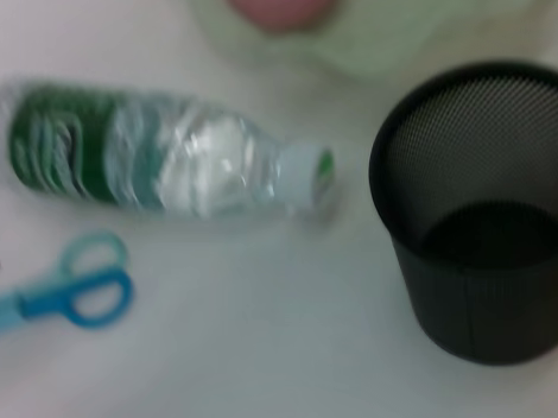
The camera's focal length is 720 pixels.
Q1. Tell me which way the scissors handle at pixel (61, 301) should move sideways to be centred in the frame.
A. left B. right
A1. B. right

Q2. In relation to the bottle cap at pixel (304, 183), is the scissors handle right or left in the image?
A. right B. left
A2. B. left

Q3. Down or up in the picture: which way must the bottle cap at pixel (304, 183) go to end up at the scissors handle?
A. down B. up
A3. A. down

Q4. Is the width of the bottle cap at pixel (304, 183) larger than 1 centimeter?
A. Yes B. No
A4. A. Yes

